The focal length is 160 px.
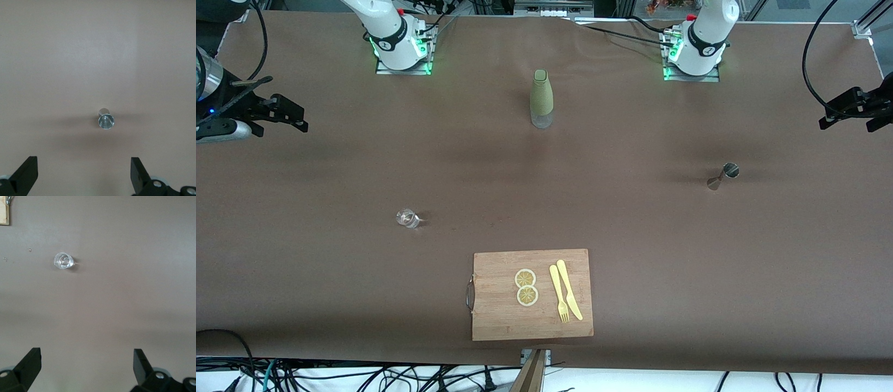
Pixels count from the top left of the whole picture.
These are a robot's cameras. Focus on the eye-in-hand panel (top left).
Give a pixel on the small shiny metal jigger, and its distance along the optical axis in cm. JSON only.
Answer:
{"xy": [105, 119], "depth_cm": 48.8}

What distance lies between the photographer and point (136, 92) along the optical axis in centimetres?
59.3

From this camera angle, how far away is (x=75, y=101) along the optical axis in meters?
0.585

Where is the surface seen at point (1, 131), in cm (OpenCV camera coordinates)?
(-36.4, 12.8, 58.6)

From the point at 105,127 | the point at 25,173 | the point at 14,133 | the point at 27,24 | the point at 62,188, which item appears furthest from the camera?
the point at 62,188

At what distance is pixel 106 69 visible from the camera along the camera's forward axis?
576mm

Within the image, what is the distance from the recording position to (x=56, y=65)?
22.25 inches

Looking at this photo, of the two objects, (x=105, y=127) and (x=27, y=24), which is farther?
(x=27, y=24)

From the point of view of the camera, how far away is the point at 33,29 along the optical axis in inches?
21.50

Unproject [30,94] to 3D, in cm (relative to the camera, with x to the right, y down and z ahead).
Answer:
(-24.7, -1.1, 57.4)

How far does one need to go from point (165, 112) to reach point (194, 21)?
1.131 feet

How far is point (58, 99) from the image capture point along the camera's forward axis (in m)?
0.581

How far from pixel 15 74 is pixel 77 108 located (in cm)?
25.7

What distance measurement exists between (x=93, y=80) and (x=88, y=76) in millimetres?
24

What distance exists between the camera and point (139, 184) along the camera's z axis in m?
0.122

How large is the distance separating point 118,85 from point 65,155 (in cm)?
33.8

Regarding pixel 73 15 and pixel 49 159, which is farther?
pixel 49 159

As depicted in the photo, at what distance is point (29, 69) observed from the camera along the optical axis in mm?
562
